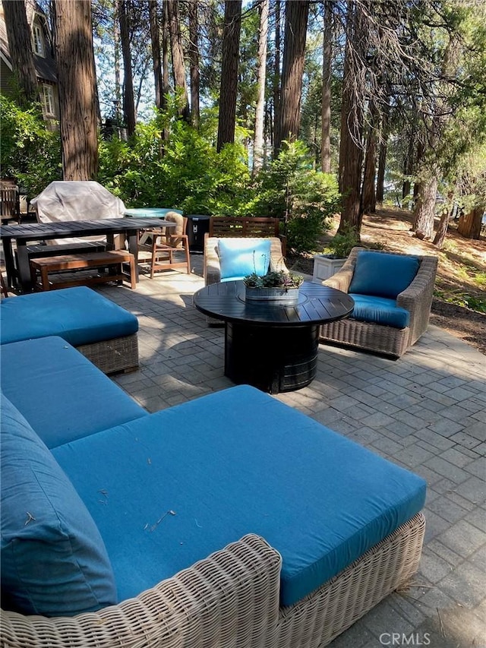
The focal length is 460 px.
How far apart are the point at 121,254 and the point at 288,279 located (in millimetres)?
3027

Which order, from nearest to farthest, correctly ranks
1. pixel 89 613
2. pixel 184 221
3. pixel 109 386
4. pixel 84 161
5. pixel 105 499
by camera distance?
1. pixel 89 613
2. pixel 105 499
3. pixel 109 386
4. pixel 184 221
5. pixel 84 161

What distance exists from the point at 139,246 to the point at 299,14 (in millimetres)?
4959

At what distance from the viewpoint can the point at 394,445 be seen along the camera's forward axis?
110 inches

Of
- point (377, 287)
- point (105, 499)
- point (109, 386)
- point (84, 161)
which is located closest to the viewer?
point (105, 499)

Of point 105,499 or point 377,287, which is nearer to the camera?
point 105,499

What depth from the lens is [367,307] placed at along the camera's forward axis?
4074 mm

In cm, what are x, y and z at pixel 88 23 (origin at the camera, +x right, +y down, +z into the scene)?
(-262, -510, 784)

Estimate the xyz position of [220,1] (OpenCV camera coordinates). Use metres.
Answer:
(-0.64, -9.18, 13.16)

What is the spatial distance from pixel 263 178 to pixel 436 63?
350 cm

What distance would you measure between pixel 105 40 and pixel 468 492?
29.2 meters

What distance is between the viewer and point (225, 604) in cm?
115

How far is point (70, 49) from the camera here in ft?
25.4

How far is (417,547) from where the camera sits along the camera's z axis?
1.75 meters

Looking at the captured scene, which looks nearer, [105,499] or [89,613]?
[89,613]

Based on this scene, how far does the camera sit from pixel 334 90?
16.1m

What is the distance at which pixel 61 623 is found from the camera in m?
0.94

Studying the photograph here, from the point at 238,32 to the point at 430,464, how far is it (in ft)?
33.0

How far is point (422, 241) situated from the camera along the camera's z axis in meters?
12.0

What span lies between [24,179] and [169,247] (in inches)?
204

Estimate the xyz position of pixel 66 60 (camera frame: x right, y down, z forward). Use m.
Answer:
(-2.97, -4.43, 7.79)

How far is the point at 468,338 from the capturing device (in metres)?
4.72

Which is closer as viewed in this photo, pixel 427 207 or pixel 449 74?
pixel 449 74
